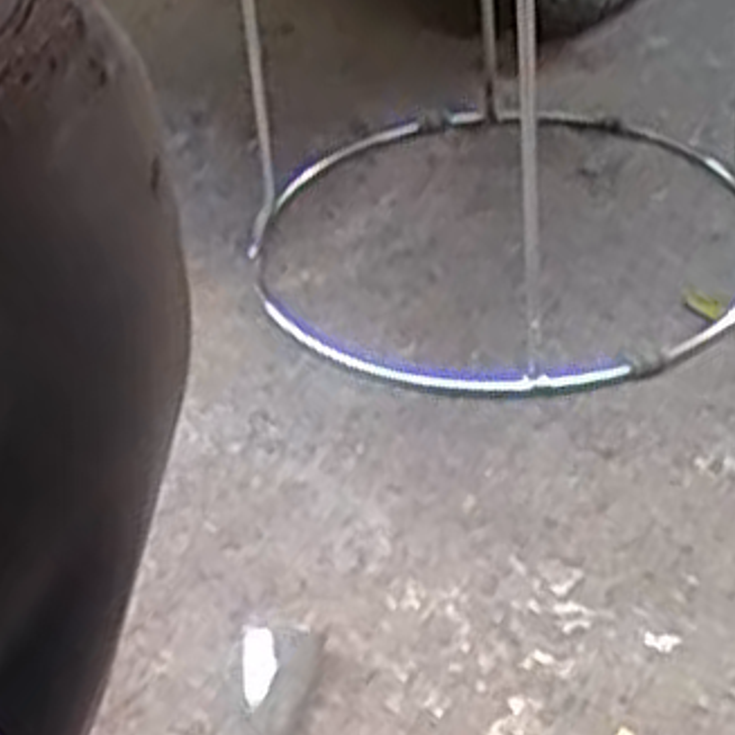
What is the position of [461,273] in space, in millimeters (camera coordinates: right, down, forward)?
(61, -61, 1001)

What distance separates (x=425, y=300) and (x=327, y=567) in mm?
223

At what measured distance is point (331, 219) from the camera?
105.1 cm

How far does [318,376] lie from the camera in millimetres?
930

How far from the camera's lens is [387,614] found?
0.78 m

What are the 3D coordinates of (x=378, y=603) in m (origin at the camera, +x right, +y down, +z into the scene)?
(0.006, 0.118, 0.784)

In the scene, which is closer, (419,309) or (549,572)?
(549,572)

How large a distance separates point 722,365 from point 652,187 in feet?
0.65

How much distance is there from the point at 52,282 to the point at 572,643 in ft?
1.80

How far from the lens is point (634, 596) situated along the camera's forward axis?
771 millimetres

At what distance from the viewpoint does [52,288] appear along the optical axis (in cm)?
24.3

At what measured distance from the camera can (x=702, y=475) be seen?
83.9cm

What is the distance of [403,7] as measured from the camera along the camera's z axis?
50.20 inches

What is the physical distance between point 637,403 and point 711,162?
24.8 centimetres

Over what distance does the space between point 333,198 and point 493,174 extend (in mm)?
113

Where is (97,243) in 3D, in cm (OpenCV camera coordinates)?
(-4.3, -2.0, 25.0)

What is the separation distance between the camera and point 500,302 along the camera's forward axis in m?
0.97

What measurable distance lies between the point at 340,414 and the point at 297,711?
0.713 ft

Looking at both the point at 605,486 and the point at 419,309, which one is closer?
the point at 605,486

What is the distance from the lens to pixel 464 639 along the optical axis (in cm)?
75.8
